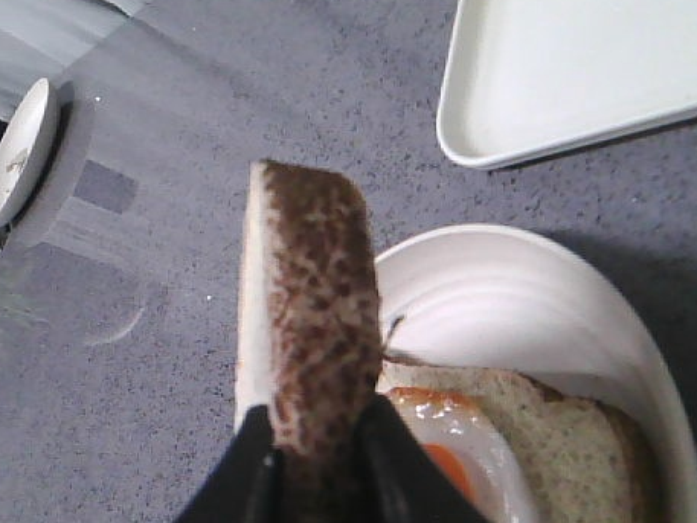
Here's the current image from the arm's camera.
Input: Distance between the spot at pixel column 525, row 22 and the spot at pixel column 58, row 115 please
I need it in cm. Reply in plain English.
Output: distance from the spot at pixel column 525, row 22 to the spot at pixel column 58, row 115 is roughly 73.4 centimetres
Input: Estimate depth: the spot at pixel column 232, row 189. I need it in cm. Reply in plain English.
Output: From the lens, the spot at pixel column 232, row 189 is about 47.6 centimetres away.
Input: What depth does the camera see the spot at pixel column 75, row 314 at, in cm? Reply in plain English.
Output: The estimated depth of the spot at pixel column 75, row 314 from the camera is 62.3 centimetres.
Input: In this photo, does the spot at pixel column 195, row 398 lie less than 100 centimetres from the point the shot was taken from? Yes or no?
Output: Yes
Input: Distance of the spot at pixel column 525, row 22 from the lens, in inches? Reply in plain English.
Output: The estimated depth of the spot at pixel column 525, row 22 from the camera is 12.7 inches.
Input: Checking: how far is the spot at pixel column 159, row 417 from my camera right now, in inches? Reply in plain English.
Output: From the lens, the spot at pixel column 159, row 417 is about 17.3 inches away.
